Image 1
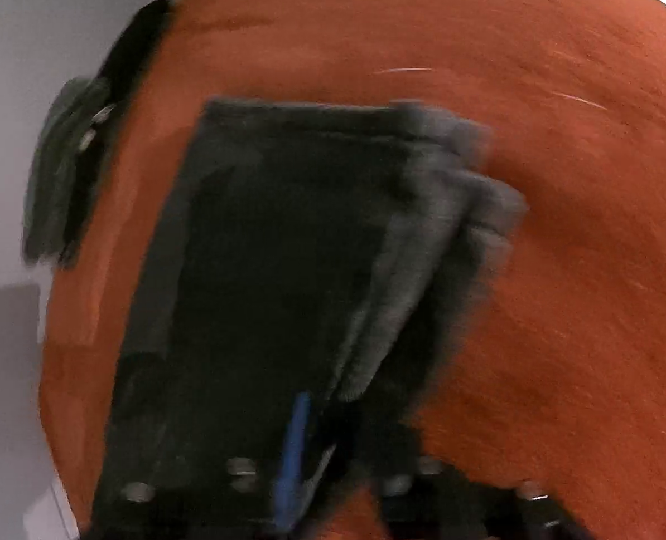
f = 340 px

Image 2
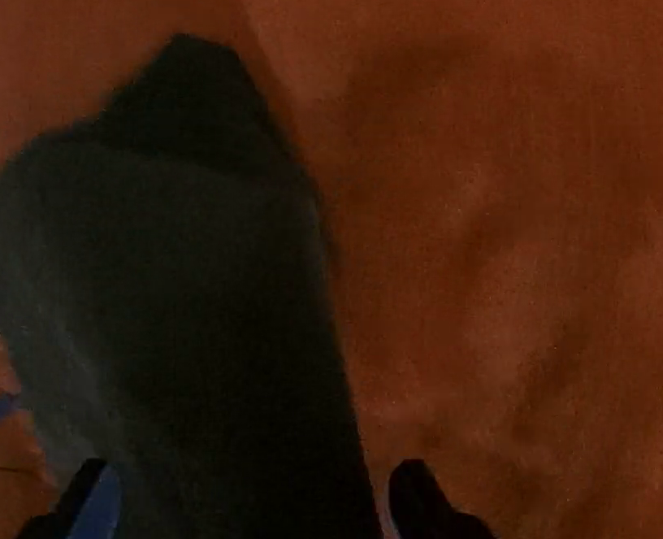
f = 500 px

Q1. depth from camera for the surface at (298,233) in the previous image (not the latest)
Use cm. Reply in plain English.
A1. Measured from the camera, the surface at (298,233) in the previous image (not the latest) is 16.2 centimeters away.

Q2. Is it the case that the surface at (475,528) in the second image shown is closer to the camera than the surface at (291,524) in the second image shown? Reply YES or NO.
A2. YES

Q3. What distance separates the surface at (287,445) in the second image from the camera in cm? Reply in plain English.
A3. The distance from the camera to the surface at (287,445) in the second image comes out to 12.5 centimeters.

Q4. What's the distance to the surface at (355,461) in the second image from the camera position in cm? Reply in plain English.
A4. The surface at (355,461) in the second image appears at a camera distance of 12.9 centimeters.

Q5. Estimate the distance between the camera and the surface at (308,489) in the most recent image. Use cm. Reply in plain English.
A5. The estimated depth of the surface at (308,489) in the most recent image from the camera is 12.2 centimeters.

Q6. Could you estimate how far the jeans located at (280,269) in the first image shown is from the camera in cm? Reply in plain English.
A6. From the lens, the jeans located at (280,269) in the first image shown is about 16.4 centimeters away.

